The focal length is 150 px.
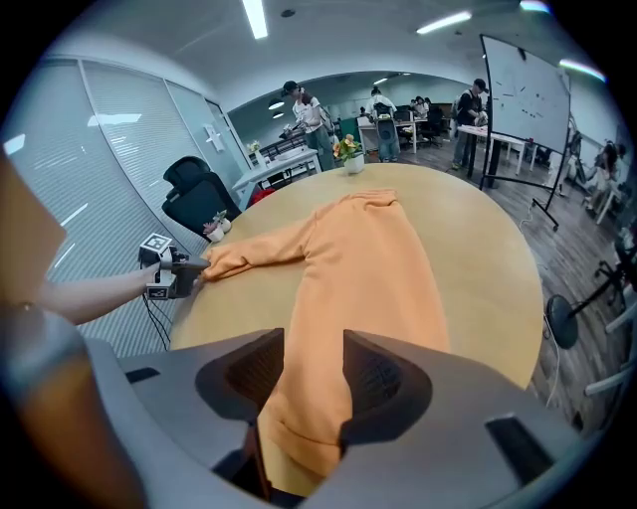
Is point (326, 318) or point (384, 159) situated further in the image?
point (384, 159)

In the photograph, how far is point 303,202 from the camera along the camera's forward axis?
0.53 metres

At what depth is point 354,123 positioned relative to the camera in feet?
9.10

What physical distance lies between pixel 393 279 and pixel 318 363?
15.5cm

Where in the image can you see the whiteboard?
[528,84]

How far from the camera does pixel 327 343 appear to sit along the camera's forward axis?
177 mm

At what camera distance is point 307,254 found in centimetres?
30.1

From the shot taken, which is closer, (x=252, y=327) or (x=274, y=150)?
(x=252, y=327)

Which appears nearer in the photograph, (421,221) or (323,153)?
(421,221)

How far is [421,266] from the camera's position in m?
0.20

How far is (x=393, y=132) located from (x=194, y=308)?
11.214ft

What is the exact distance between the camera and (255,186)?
972 mm

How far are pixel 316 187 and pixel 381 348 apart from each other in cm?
62.6

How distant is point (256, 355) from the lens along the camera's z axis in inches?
2.96

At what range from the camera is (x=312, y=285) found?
25.1cm

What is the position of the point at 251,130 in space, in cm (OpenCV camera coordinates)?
(-155.7, -314.2, 285.6)

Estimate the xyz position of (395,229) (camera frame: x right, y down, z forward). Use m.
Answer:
(0.155, -0.056, 0.265)

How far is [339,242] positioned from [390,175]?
396 mm
